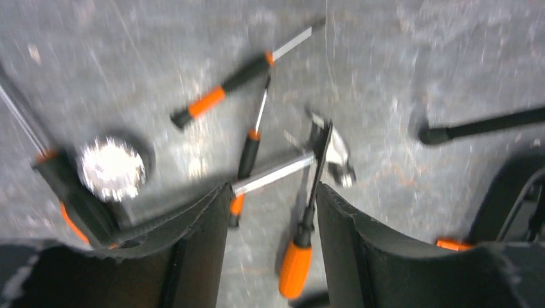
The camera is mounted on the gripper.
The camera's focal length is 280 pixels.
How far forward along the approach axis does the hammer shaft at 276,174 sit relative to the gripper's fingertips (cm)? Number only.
6.0
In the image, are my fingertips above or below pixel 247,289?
above
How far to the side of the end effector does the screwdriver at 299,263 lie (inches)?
right by 0.9
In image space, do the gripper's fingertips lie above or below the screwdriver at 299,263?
above
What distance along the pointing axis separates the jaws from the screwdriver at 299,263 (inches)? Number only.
0.3
